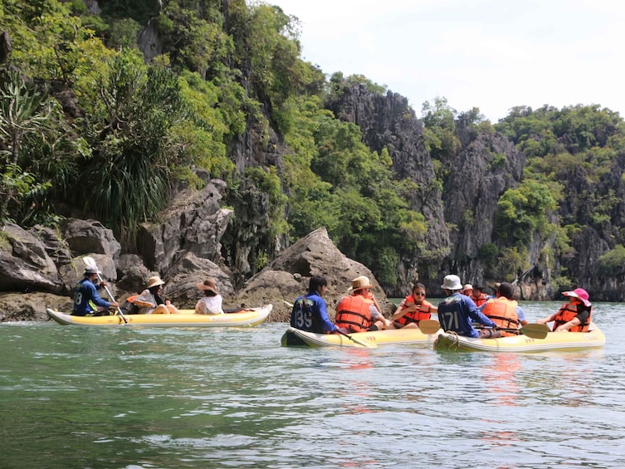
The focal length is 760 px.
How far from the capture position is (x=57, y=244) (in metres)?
17.0

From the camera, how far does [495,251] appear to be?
59819 millimetres

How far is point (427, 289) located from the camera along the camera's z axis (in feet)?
180

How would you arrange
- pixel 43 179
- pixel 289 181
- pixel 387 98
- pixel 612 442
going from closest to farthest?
pixel 612 442 → pixel 43 179 → pixel 289 181 → pixel 387 98

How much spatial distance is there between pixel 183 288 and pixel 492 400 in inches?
476

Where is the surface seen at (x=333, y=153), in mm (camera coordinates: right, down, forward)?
(1401, -5441, 51335)

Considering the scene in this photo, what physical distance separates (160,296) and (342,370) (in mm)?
7726

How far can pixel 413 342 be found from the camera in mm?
11912

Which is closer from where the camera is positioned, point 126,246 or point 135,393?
point 135,393

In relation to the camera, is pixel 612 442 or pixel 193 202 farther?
pixel 193 202

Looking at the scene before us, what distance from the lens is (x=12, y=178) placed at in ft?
55.7

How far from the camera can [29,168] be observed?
742 inches

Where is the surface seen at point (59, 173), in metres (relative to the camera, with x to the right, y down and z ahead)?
(-6.49, -1.57, 19.39)

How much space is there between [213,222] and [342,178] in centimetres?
2956

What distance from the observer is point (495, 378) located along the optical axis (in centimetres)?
841

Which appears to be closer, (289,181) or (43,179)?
(43,179)

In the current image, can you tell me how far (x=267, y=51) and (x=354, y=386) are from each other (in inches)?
1173

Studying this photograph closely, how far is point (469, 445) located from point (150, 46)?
26.2 meters

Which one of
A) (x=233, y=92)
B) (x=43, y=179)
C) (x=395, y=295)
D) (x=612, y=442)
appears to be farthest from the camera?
(x=395, y=295)

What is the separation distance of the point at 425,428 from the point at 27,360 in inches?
211

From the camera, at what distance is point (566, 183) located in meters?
72.1

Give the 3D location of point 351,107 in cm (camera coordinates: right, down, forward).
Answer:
(312, -1018, 6089)

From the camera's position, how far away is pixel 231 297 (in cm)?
1871
